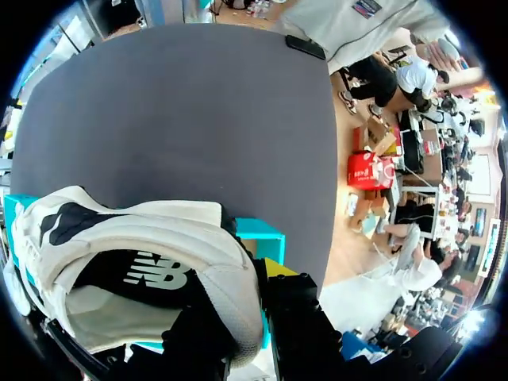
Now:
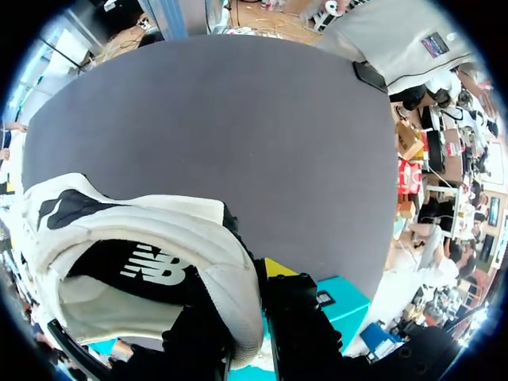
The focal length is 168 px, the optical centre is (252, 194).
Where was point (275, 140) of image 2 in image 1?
[191, 81]
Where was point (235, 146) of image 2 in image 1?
[161, 86]
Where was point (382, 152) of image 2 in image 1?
[310, 99]
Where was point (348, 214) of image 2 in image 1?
[261, 145]
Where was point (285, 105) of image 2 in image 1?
[206, 61]
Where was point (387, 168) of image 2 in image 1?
[317, 115]
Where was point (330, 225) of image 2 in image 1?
[237, 151]
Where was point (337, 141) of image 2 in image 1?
[250, 83]
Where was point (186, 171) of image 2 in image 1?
[127, 103]
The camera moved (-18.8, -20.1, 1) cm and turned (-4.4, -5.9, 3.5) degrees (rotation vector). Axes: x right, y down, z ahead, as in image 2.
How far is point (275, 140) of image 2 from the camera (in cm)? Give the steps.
Match in image 1: (191, 81)
Lens distortion: too large to triangulate
Depth ≈ 32.6 cm
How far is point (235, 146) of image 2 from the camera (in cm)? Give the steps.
Match in image 1: (161, 86)
Lens distortion: too large to triangulate
Depth ≈ 31.6 cm
